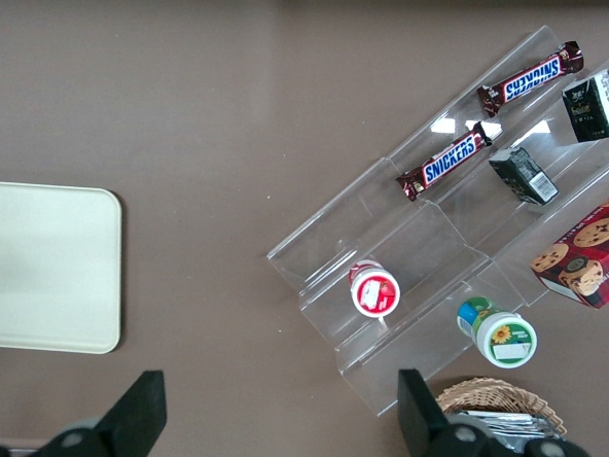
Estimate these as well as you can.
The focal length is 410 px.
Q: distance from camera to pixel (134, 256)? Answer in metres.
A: Around 0.617 metres
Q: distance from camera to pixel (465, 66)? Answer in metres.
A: Around 0.569 metres
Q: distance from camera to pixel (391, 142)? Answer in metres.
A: Around 0.583 metres
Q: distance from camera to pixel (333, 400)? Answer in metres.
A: Around 0.626 metres
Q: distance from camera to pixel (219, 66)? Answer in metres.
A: Around 0.583 metres
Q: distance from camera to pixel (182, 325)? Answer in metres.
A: Around 0.625 metres
